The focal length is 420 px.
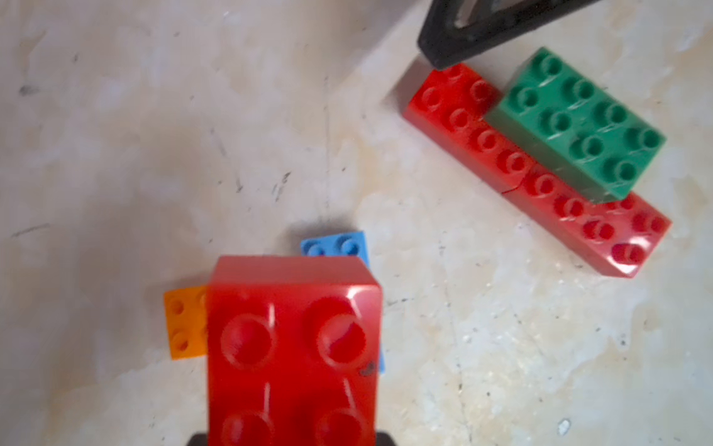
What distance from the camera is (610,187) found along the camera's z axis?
0.662 feet

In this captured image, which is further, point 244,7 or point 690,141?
point 690,141

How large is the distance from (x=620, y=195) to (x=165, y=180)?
0.701 feet

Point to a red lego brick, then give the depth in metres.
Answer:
(293, 368), 0.073 metres

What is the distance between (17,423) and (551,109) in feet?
0.99

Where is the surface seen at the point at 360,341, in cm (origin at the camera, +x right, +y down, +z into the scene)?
(0.0, 1.9, 7.5)

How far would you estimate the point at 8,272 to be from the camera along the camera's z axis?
20.3 cm

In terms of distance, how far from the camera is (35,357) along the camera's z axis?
0.666 feet

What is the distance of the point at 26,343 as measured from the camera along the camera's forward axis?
0.665 ft

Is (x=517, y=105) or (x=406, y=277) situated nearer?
(x=517, y=105)

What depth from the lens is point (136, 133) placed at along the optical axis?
0.21 m

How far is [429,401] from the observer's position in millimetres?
225

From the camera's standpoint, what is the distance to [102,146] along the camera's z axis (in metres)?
0.21

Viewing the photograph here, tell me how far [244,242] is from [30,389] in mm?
138

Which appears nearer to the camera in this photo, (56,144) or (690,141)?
(56,144)

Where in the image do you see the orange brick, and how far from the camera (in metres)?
(186, 323), 0.194 metres

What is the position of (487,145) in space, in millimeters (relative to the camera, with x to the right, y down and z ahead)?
(60, -35, 215)

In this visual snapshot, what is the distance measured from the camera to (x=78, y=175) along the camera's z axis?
209 mm

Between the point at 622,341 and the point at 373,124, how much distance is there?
16.0 centimetres
